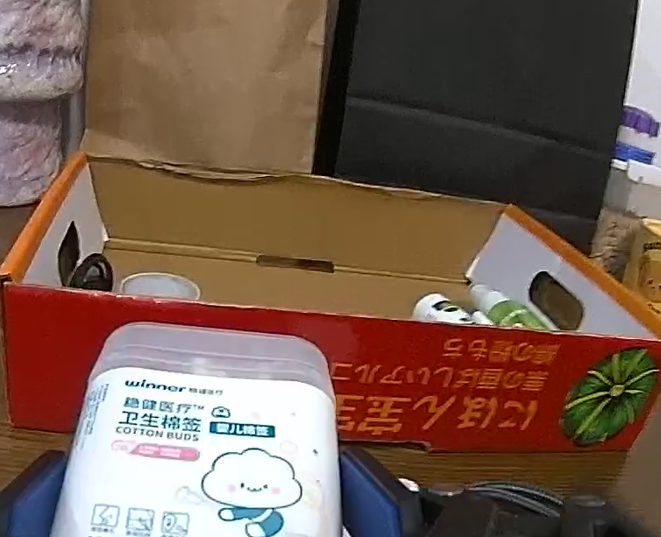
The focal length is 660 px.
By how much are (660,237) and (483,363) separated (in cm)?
35.6

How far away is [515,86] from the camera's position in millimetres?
538

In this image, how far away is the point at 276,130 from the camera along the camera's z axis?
56.1 centimetres

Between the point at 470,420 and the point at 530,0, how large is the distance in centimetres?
38.2

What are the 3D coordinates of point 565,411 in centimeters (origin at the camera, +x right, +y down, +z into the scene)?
(12.3, 7.0, 31.5)

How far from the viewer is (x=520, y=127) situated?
551 mm

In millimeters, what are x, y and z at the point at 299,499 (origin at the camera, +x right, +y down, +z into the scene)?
(-5, 40, 110)

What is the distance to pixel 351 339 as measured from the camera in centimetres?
26.8

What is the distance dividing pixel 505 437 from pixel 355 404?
0.087 metres

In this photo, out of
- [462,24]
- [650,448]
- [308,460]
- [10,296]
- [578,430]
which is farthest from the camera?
[462,24]

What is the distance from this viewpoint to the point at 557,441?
0.324 meters

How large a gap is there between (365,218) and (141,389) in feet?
1.271

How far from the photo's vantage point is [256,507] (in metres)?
0.106

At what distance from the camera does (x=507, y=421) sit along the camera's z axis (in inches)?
12.18

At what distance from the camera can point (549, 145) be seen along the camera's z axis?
55.9cm

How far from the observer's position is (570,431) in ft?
1.061

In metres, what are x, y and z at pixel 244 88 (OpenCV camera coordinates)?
(-0.071, -0.155, 0.547)

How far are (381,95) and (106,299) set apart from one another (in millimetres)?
350

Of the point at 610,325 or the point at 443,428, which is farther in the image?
the point at 610,325

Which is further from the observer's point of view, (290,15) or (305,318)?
(290,15)

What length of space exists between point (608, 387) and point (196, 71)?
0.413 m

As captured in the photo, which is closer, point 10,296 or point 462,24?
point 10,296

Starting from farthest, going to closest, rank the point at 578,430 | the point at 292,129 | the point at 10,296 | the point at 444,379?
1. the point at 292,129
2. the point at 578,430
3. the point at 444,379
4. the point at 10,296
